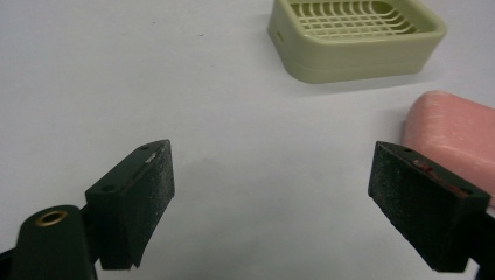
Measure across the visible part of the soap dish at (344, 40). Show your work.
Physical size ≈ 12.3 cm
Edge pixels: (273, 41), (439, 41)
Size in pixels = 439 - 273 = 166 px
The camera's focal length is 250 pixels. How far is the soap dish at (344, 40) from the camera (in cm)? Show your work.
Distance = focal length * physical size / size in pixels = 250 * 12.3 / 166 = 18.5 cm
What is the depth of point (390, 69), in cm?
19.6
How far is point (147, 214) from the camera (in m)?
0.074
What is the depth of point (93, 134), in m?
0.149
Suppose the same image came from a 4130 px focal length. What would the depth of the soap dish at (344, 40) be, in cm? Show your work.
Distance = focal length * physical size / size in pixels = 4130 * 12.3 / 166 = 306.0 cm
